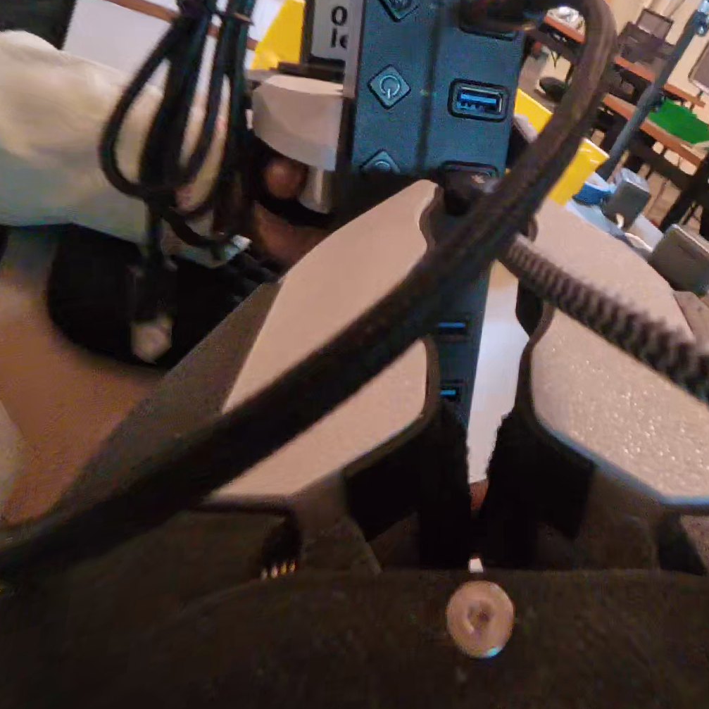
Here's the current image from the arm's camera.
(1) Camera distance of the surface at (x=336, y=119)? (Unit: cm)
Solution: 13.7 cm
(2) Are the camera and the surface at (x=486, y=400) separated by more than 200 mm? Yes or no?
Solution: yes
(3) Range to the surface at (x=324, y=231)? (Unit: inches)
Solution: 8.0 in
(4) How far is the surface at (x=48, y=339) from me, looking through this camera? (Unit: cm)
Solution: 27.1 cm
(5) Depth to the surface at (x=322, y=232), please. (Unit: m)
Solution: 0.203 m
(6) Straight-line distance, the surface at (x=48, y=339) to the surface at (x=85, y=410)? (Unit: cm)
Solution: 4.0 cm
